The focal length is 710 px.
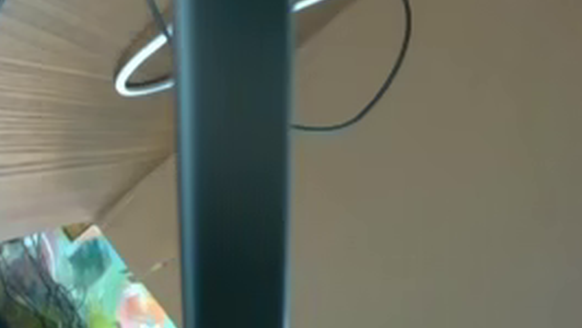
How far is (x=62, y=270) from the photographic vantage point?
100.60 inches

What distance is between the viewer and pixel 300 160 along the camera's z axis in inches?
37.16

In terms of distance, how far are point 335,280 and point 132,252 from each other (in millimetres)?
292

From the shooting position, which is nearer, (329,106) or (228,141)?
(228,141)

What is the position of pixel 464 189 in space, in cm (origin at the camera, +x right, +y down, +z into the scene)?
(21.5, 3.1, 89.7)

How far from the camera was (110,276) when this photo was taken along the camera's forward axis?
2.570m

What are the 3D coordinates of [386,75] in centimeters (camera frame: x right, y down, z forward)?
(11.9, -11.3, 91.0)

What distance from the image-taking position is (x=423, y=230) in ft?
2.998

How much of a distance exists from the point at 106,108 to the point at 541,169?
1.731 ft

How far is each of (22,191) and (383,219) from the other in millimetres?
454

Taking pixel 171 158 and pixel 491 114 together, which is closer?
pixel 491 114

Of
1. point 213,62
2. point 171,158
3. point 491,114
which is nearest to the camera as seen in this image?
point 213,62

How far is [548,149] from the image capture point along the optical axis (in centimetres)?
87.0

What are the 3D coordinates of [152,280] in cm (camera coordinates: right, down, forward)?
(-19.8, 16.6, 99.9)

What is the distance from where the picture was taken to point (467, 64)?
884mm

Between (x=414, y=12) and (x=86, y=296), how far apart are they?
2010 millimetres

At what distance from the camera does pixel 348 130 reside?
36.46 inches

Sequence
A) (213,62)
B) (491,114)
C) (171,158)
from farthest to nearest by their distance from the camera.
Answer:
(171,158), (491,114), (213,62)

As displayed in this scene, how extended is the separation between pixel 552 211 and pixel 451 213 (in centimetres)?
11.8

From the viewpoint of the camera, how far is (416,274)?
3.022 ft

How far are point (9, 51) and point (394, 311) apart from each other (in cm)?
64.1

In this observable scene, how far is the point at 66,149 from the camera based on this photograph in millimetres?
666

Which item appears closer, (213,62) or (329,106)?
(213,62)
